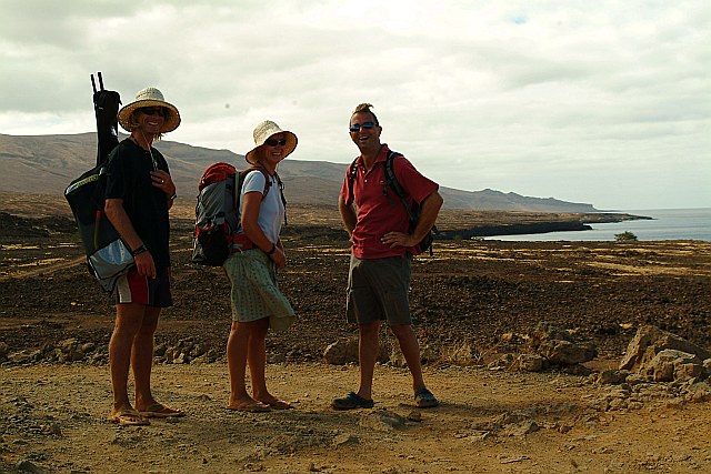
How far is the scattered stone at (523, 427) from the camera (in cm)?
484.8
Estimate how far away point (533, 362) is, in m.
7.05
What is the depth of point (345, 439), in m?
4.50
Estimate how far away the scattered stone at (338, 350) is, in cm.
759.0
